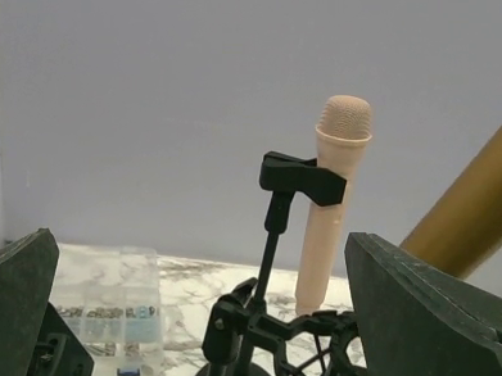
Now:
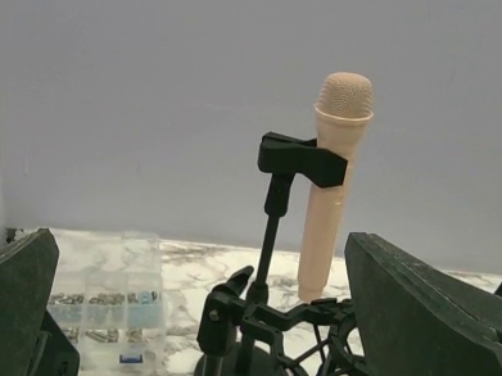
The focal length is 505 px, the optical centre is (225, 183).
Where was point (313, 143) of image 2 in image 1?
[314, 162]
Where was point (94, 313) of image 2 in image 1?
[92, 327]
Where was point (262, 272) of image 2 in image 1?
[261, 288]
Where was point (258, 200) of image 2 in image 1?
[257, 220]
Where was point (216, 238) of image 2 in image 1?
[213, 255]
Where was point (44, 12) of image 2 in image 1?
[51, 30]
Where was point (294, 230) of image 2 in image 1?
[291, 249]
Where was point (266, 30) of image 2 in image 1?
[267, 52]
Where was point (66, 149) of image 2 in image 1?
[67, 164]
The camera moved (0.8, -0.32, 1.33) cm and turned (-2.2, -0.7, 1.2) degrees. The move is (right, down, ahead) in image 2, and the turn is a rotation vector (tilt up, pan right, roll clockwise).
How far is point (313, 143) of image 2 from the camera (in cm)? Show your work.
Same point in image 1: (314, 162)
Lens distortion: small
With the camera's turn undone = (314, 162) rotated by (2.2, 0.7, -1.2) degrees = (320, 141)
Disparity in x = 320 - 313 = 7 px, too small to triangulate
Depth by eye: about 45.7 cm
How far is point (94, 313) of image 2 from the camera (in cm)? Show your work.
Same point in image 1: (92, 327)
Lens distortion: small
With the camera's turn undone = (92, 327) rotated by (2.2, 0.7, -1.2) degrees = (103, 308)
Disparity in x = 103 - 94 = 9 px, too small to triangulate
Depth by eye: about 65.1 cm
